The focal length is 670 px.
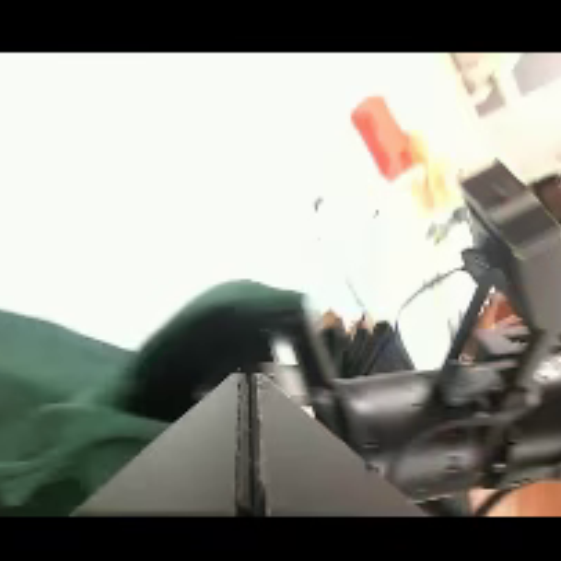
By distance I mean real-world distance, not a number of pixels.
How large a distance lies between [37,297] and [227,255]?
281mm

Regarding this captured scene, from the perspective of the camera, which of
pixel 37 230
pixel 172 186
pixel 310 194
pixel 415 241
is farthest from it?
pixel 415 241

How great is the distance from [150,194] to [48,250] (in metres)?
0.16

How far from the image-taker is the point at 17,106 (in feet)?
1.78

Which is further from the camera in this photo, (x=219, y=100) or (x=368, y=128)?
(x=368, y=128)

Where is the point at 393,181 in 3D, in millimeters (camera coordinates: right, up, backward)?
(231, 203, -1369)

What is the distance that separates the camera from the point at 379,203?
49.49 inches

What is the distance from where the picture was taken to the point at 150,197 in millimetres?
655

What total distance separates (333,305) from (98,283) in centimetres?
43.8

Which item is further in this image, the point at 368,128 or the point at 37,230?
the point at 368,128

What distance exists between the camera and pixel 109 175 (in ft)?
2.01

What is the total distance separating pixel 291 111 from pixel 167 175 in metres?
0.41

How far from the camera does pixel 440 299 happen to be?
1.36m

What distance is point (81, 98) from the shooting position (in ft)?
2.03

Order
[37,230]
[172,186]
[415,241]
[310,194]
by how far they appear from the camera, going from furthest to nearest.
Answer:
[415,241] > [310,194] > [172,186] > [37,230]

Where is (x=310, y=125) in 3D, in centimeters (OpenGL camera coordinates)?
(5.0, 25.5, -110.4)

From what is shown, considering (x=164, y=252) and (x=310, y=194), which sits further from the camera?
(x=310, y=194)

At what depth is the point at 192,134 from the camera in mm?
768

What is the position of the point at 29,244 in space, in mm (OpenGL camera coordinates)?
(-192, 27, -500)

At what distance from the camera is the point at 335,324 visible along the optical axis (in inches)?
34.32

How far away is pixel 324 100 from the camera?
1207 mm

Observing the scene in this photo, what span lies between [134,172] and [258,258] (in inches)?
8.09

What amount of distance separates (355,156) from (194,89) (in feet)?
1.61
